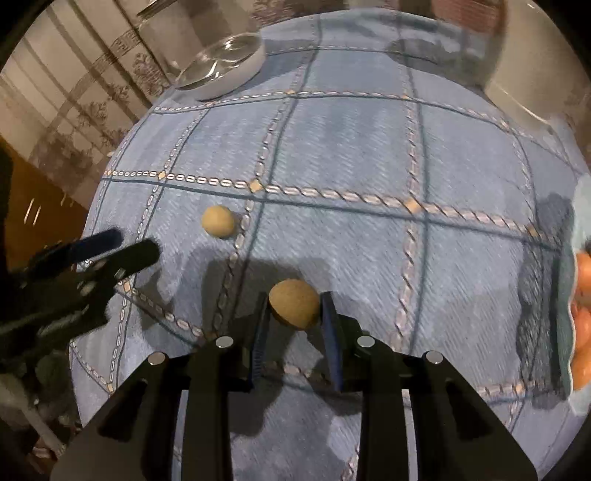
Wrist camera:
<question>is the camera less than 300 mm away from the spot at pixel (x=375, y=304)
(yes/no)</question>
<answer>yes</answer>
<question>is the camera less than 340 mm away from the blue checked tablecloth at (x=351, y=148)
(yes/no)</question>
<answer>yes</answer>
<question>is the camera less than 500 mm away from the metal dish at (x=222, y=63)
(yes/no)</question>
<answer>yes</answer>
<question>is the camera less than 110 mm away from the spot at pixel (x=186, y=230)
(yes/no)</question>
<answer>no</answer>
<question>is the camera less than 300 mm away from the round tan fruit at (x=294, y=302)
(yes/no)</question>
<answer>yes</answer>
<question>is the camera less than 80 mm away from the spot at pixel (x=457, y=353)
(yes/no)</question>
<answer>no</answer>
